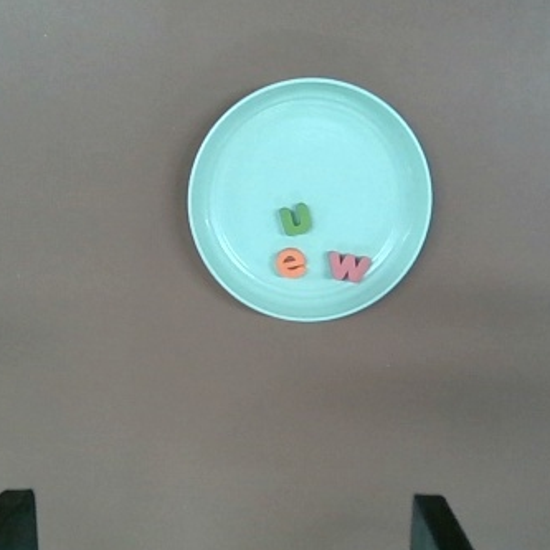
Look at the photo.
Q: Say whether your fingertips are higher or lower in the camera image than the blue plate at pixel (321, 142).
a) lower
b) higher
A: a) lower
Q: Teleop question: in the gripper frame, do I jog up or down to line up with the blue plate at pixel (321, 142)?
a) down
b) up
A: b) up
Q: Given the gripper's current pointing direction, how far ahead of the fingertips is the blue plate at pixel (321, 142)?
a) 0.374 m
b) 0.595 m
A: a) 0.374 m
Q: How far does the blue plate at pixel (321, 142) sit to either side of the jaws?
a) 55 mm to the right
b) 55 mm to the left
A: a) 55 mm to the right
